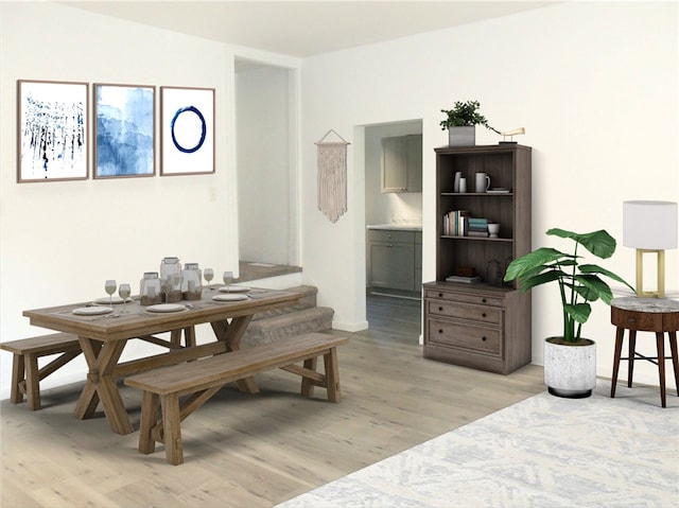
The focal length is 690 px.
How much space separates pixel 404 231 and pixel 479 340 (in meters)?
3.31

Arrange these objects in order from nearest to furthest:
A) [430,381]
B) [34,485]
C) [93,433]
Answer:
[34,485] < [93,433] < [430,381]

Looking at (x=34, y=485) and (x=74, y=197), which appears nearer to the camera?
(x=34, y=485)

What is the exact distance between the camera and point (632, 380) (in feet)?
16.2

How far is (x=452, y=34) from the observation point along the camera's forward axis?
19.2ft

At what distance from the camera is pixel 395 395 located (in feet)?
15.5

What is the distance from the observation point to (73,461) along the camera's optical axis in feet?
11.8

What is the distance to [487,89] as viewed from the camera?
5.69 meters

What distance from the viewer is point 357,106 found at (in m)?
6.64

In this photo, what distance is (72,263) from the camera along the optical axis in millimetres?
5285

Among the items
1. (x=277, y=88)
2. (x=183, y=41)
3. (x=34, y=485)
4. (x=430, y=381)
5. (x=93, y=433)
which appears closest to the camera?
(x=34, y=485)

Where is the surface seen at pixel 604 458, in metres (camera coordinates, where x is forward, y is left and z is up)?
(3.56, -1.37, -1.06)

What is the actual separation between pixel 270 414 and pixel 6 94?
9.47ft

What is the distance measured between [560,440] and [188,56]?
4348mm

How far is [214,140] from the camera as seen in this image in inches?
247

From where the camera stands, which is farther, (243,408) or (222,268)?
(222,268)

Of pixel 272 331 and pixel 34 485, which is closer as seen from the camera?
pixel 34 485

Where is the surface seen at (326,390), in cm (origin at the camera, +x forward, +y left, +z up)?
(488, 9, -97)

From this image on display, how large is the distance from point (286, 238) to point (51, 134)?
9.39 ft

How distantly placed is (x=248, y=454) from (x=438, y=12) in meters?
3.66

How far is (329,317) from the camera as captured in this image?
6.95 metres

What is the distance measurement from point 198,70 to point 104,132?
3.73 feet

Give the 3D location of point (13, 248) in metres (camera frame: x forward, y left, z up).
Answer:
(4.92, 2.33, 0.04)
